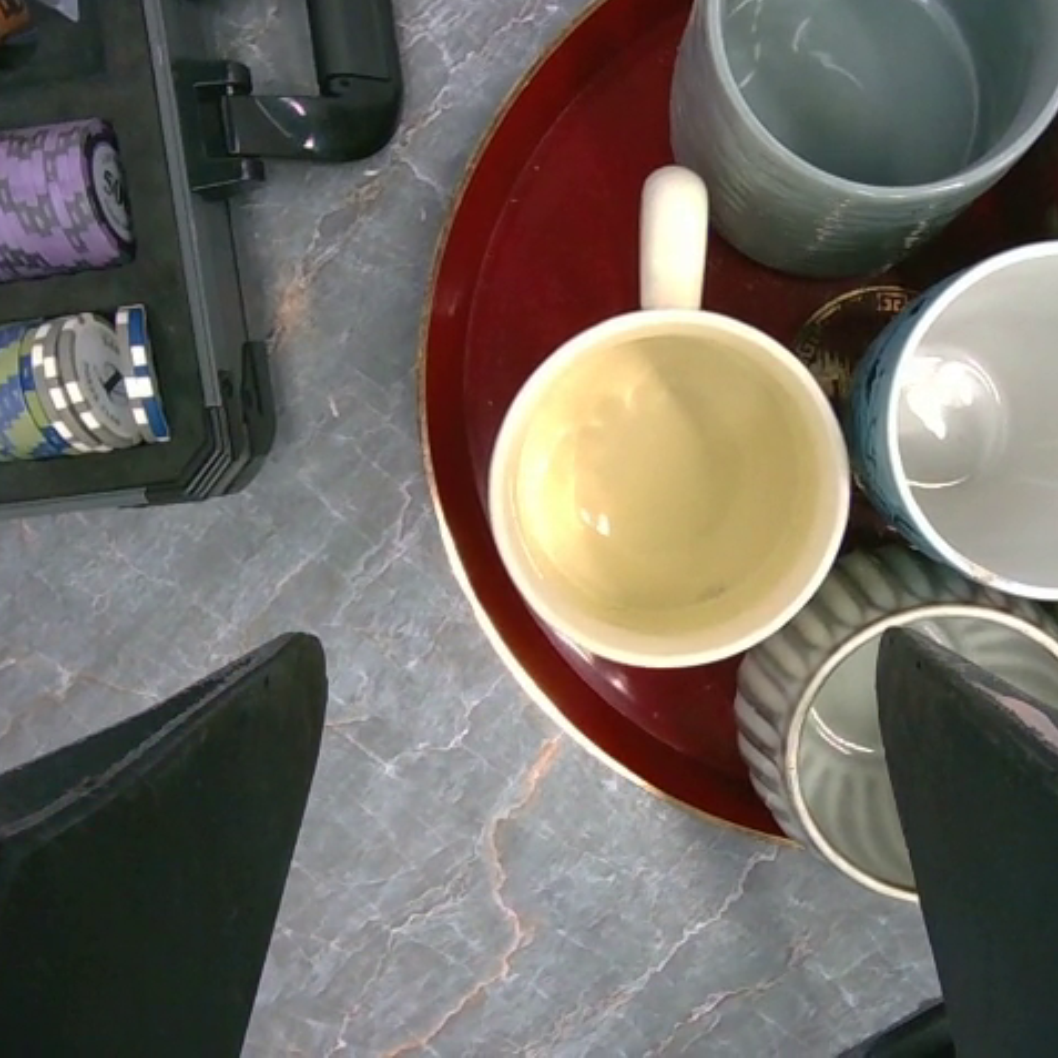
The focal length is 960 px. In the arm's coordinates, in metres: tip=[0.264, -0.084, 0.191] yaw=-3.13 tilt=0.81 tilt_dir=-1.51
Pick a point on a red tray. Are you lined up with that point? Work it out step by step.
Red tray: pixel (535, 269)
Spot straight below the gripper: (623, 543)
Offset right in the picture ~ -0.029 m
Offset up in the picture ~ 0.091 m
Picture right, in the arm's axes = (cos(yaw), sin(yaw)) = (cos(-3.13), sin(-3.13)) = (-1.000, -0.012)
Picture up, in the arm's axes = (-sin(yaw), cos(yaw)) = (0.012, -1.000)
Move = offset right * picture right + offset up * picture up = -0.029 * (-1.000, -0.012) + 0.091 * (0.012, -1.000) = (0.030, -0.091) m
New position = tip + move = (0.264, -0.084) + (0.030, -0.091) = (0.294, -0.175) m
Length of the move = sqrt(0.030**2 + (-0.091)**2) = 0.096 m
Lined up (within 0.02 m)? 0.096 >= 0.02, so no
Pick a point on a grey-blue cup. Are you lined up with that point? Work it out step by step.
Grey-blue cup: pixel (863, 103)
Spot straight below the gripper: (623, 543)
Offset right in the picture ~ 0.078 m
Offset up in the picture ~ 0.142 m
Picture right, in the arm's axes = (cos(yaw), sin(yaw)) = (cos(-3.13), sin(-3.13)) = (-1.000, -0.012)
Picture up, in the arm's axes = (-sin(yaw), cos(yaw)) = (0.012, -1.000)
Move = offset right * picture right + offset up * picture up = 0.078 * (-1.000, -0.012) + 0.142 * (0.012, -1.000) = (-0.076, -0.143) m
New position = tip + move = (0.264, -0.084) + (-0.076, -0.143) = (0.188, -0.227) m
Length of the move = sqrt((-0.076)**2 + (-0.143)**2) = 0.162 m
Lined up (within 0.02 m)? 0.162 >= 0.02, so no
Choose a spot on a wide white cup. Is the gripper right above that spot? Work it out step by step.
Wide white cup: pixel (666, 471)
Spot straight below the gripper: (623, 543)
Offset right in the picture ~ 0.014 m
Offset up in the picture ~ 0.024 m
Picture right, in the arm's axes = (cos(yaw), sin(yaw)) = (cos(-3.13), sin(-3.13)) = (-1.000, -0.012)
Picture up, in the arm's axes = (-sin(yaw), cos(yaw)) = (0.012, -1.000)
Move = offset right * picture right + offset up * picture up = 0.014 * (-1.000, -0.012) + 0.024 * (0.012, -1.000) = (-0.014, -0.024) m
New position = tip + move = (0.264, -0.084) + (-0.014, -0.024) = (0.250, -0.108) m
Length of the move = sqrt((-0.014)**2 + (-0.024)**2) = 0.028 m
Lined up (within 0.02 m)? 0.028 >= 0.02, so no
